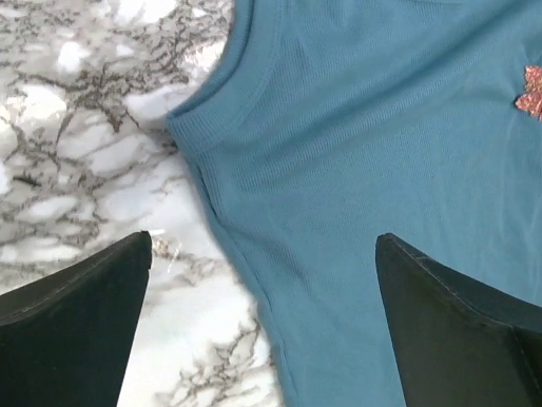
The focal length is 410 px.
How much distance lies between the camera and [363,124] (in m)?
0.251

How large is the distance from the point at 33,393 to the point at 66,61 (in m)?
0.156

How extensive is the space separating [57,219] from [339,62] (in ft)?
0.566

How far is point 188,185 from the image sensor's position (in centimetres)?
22.3

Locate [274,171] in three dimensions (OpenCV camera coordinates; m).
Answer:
(0.002, -0.019, 0.238)

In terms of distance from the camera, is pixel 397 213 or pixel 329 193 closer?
pixel 329 193

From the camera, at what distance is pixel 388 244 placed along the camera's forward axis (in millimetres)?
137

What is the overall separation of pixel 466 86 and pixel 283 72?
13.6cm

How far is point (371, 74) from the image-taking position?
24.5 centimetres

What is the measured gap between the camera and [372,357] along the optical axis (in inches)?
11.87

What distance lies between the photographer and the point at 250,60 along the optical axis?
0.217 meters

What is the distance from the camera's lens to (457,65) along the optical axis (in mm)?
267

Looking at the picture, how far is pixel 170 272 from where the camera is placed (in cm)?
23.1

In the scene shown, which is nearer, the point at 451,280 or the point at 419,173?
the point at 451,280

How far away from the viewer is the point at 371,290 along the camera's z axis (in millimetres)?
286

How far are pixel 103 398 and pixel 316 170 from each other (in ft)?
0.556

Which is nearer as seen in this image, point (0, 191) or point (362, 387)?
point (0, 191)

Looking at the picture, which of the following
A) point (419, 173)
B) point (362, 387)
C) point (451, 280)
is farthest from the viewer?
point (362, 387)

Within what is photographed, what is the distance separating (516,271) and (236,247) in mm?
248

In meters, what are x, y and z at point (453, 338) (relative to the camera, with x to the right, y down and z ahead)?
(0.038, 0.028, 0.085)

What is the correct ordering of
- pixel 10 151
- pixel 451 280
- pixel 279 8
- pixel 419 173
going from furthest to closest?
1. pixel 419 173
2. pixel 279 8
3. pixel 10 151
4. pixel 451 280

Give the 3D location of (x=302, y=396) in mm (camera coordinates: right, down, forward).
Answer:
(21, 133, 286)

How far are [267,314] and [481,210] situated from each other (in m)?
0.180
